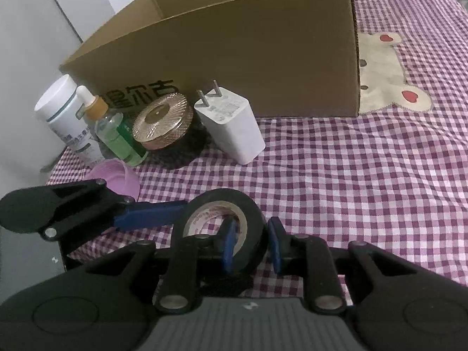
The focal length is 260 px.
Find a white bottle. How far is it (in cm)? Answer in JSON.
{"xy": [60, 109], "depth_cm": 19.9}
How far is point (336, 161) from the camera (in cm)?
20.3
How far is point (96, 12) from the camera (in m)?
0.893
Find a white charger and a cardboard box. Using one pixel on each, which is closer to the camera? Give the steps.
White charger: at (227, 115), depth: about 18.7 cm
Cardboard box: at (266, 24), depth: about 16.6 cm
Compare the depths: 16.6 < 18.7
Closer: cardboard box
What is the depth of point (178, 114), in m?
0.215
